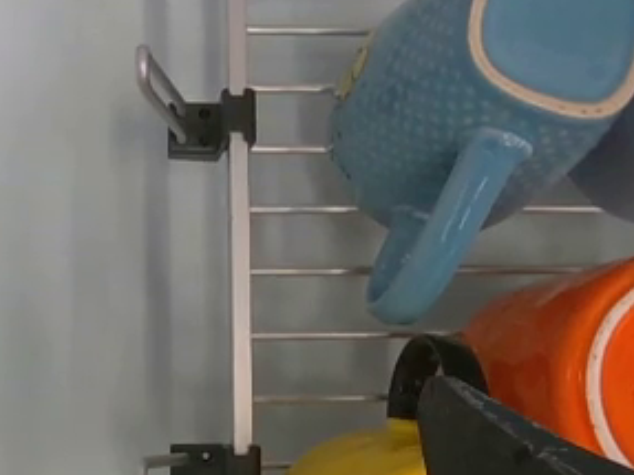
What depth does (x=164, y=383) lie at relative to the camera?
344 mm

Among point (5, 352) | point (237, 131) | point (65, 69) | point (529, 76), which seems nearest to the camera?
point (529, 76)

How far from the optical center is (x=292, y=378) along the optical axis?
356mm

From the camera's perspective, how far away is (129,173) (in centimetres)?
35.8

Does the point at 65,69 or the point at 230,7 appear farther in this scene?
the point at 65,69

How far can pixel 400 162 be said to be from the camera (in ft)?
0.95

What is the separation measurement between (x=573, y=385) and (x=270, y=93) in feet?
0.62

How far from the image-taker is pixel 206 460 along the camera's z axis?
29.1cm

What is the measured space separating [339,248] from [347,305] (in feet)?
0.08

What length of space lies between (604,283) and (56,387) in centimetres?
20.5

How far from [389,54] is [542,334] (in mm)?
97

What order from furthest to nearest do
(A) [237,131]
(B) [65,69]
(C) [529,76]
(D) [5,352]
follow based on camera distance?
(B) [65,69] > (D) [5,352] > (A) [237,131] > (C) [529,76]

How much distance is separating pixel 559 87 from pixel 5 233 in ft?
0.72

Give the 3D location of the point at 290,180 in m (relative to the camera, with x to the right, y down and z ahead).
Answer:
(-0.012, -0.024, 0.372)

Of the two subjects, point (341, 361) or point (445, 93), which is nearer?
point (445, 93)

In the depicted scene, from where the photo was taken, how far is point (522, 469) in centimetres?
10.9

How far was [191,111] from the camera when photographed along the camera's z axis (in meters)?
0.32

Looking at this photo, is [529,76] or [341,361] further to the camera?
[341,361]

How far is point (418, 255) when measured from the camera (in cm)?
26.7

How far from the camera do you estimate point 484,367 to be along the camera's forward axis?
290mm

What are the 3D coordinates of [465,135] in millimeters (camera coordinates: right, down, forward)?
(41, -29, 259)

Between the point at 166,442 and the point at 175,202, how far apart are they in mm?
100

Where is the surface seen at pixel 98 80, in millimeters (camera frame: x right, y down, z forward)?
(-93, -67, 364)
